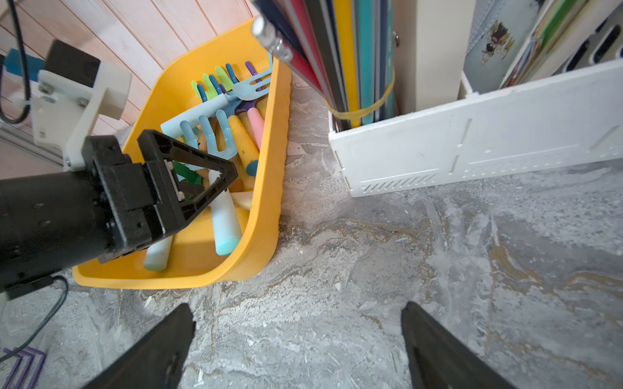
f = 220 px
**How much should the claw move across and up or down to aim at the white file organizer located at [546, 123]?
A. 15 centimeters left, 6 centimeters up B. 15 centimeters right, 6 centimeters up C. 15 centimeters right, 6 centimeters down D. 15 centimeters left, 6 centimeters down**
B

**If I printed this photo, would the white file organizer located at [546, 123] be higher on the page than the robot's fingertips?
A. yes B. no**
A

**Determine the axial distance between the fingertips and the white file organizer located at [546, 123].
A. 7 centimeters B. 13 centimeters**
A

